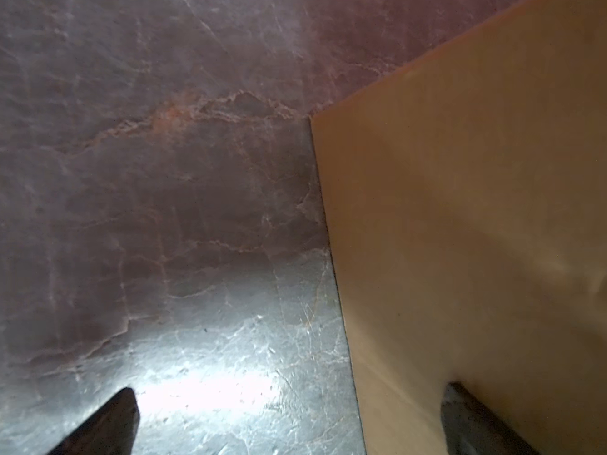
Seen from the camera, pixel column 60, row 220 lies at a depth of 10.1 cm.
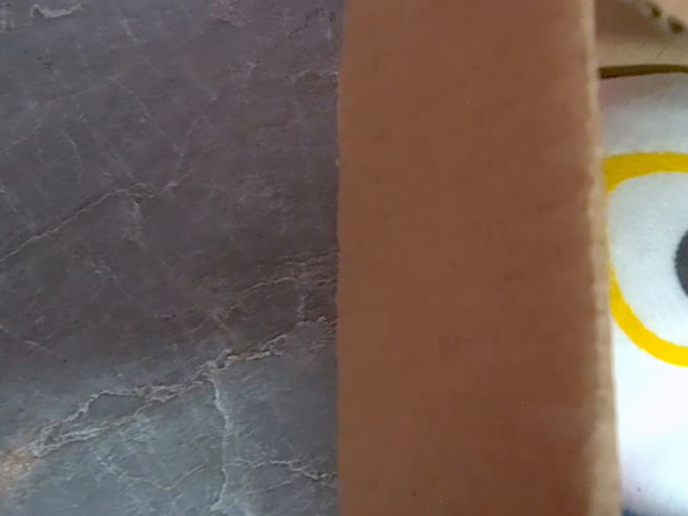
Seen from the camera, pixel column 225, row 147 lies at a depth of 22.6 cm.
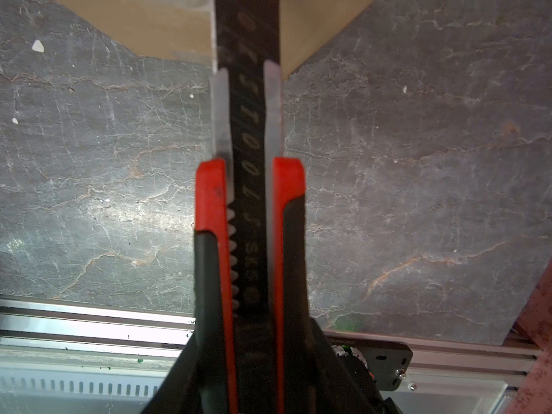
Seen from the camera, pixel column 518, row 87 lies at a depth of 25.8 cm.
